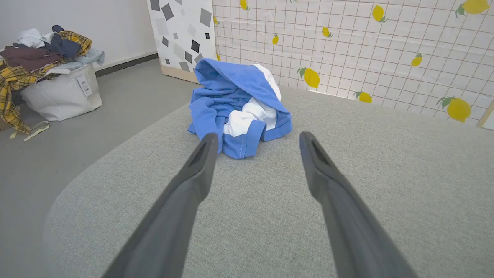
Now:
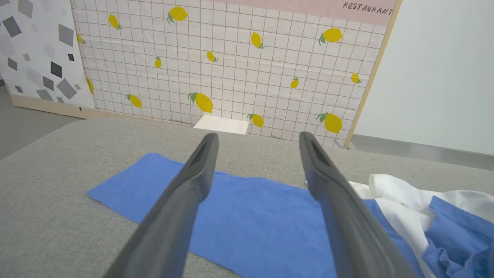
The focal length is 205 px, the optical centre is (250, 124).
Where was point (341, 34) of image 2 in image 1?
[487, 4]
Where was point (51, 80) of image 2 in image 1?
[190, 54]
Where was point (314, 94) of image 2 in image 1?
[439, 74]
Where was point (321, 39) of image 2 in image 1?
[458, 11]
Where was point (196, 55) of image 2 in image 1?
[312, 31]
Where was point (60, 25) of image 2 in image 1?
[201, 9]
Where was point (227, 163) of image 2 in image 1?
[358, 119]
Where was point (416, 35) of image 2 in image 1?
out of view
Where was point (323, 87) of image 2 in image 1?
[454, 67]
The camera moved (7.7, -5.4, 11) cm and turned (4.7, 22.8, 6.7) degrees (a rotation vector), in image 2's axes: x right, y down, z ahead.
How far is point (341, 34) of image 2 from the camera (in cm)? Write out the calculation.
Same point in image 1: (487, 4)
Lens distortion: too large to triangulate
Depth ≈ 76.8 cm
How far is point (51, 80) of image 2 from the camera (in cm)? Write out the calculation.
Same point in image 1: (190, 54)
Lens distortion: too large to triangulate
Depth ≈ 99.1 cm
